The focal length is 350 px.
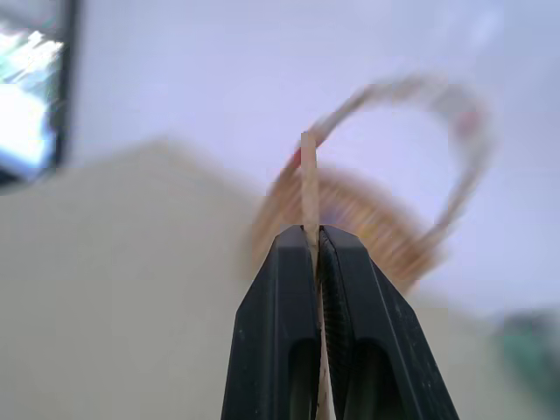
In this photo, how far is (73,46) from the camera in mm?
780

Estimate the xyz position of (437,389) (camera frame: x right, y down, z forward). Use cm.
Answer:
(2.5, 2.9, 5.5)

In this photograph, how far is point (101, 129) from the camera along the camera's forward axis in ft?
2.64

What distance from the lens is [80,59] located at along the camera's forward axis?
77.3cm

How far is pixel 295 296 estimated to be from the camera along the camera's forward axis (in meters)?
0.06

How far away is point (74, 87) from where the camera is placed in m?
0.80

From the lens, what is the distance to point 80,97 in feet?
2.63

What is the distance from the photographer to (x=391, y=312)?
64mm

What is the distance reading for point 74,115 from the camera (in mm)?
825

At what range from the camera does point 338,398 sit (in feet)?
0.23
